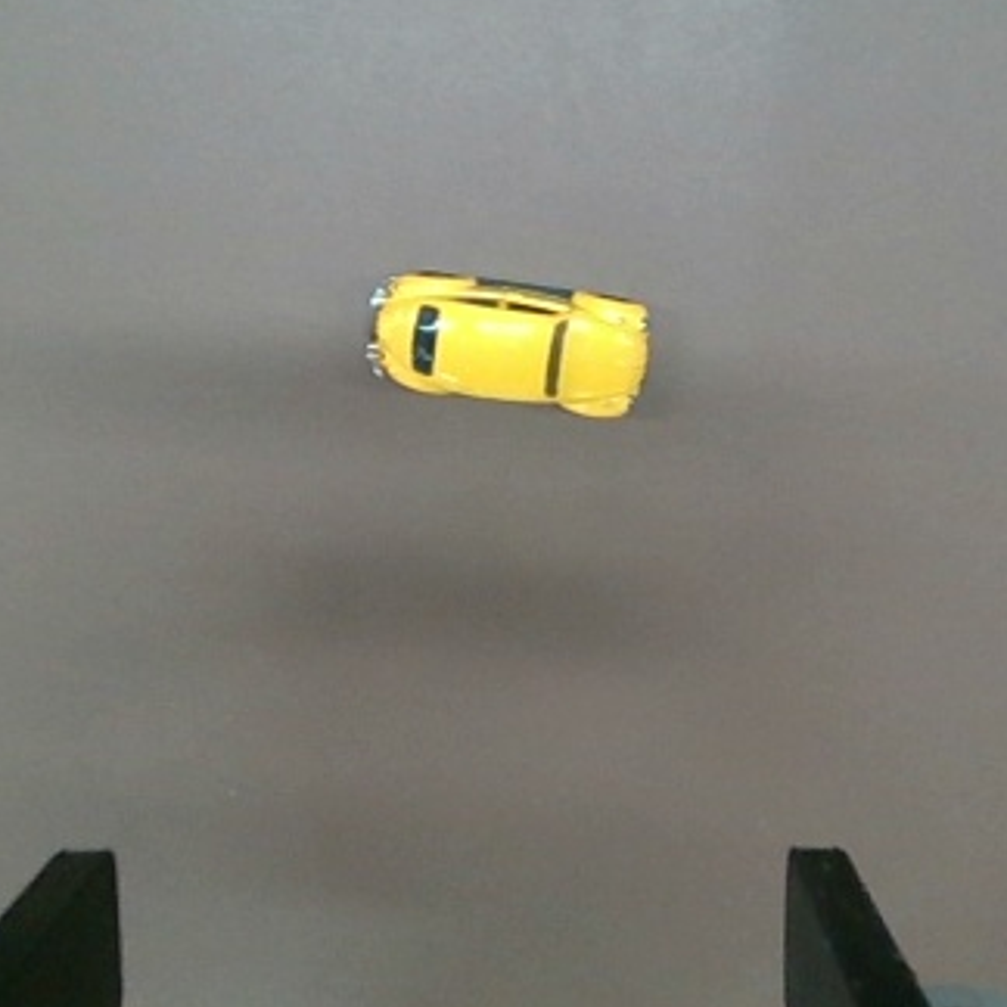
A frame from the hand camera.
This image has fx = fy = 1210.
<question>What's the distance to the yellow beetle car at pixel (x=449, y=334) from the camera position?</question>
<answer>~45.4 centimetres</answer>
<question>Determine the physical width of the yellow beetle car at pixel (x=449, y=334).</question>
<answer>~4.5 centimetres</answer>
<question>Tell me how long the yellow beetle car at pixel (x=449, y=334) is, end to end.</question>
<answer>~10.6 centimetres</answer>
